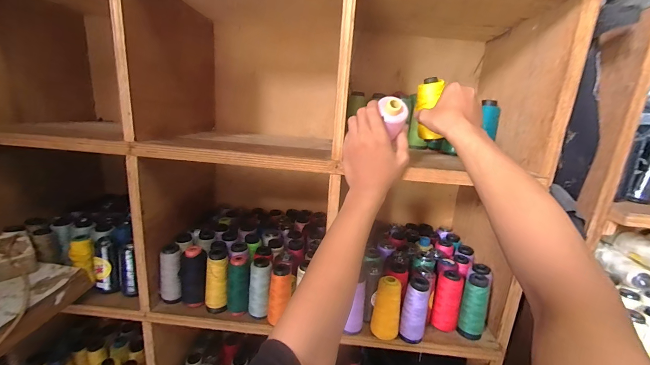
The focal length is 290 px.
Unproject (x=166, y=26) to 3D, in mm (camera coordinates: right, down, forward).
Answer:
(-295, -291, 532)

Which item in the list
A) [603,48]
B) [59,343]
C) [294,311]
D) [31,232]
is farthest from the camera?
[59,343]

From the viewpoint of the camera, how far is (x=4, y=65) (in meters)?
0.567

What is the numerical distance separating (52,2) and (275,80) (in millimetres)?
508

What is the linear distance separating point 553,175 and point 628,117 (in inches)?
5.07

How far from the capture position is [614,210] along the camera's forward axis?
47.4cm

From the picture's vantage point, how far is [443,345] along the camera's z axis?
1.723 ft

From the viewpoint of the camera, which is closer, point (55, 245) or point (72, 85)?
point (55, 245)

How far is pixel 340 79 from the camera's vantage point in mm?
426

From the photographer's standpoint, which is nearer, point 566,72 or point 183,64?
point 566,72

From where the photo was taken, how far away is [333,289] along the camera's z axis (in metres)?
0.310

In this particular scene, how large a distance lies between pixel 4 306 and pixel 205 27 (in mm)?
635

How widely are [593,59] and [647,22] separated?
7.5cm

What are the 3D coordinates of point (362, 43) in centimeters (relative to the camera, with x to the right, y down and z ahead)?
(8.9, -33.0, 67.8)

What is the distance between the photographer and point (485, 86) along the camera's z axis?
2.207 feet

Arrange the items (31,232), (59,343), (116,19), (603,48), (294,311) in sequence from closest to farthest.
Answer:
1. (294,311)
2. (116,19)
3. (603,48)
4. (31,232)
5. (59,343)

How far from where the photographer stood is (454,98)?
434 millimetres

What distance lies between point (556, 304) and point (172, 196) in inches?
25.10

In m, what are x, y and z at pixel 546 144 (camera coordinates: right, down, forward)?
(0.356, -0.061, 0.461)

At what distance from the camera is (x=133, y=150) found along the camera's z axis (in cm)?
47.1

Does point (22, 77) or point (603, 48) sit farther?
point (22, 77)

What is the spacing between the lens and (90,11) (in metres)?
0.722

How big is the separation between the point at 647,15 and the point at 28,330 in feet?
3.374
